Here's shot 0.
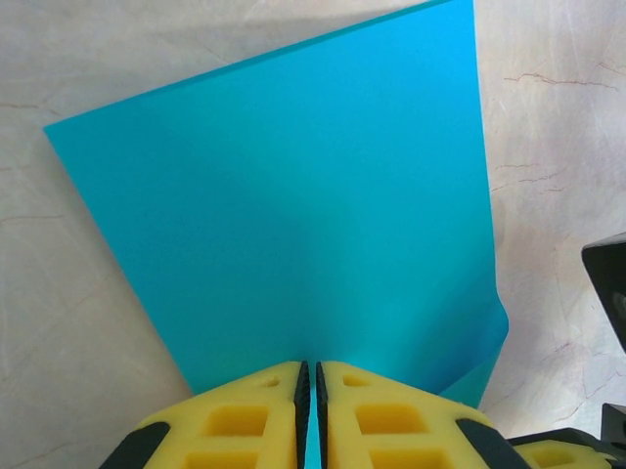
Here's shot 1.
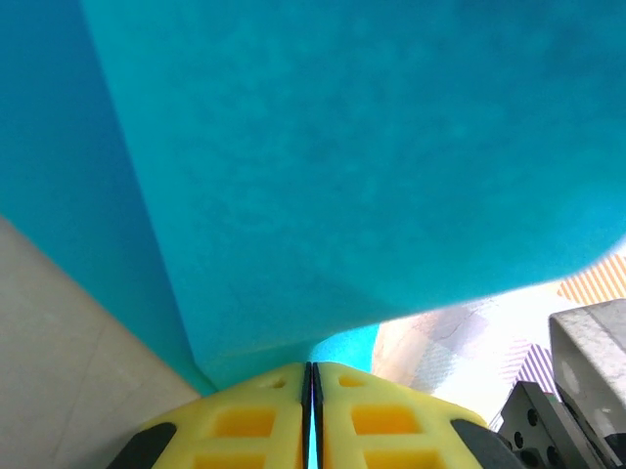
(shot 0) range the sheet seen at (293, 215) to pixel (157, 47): 0.04 m.
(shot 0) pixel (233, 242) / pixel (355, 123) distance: 0.04 m.
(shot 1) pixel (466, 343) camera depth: 0.22 m.
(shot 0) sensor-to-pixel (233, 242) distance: 0.07 m.
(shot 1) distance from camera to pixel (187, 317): 0.06 m.
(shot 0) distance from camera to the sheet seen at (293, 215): 0.08 m.
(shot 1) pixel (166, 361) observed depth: 0.06 m.
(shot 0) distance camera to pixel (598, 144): 0.15 m.
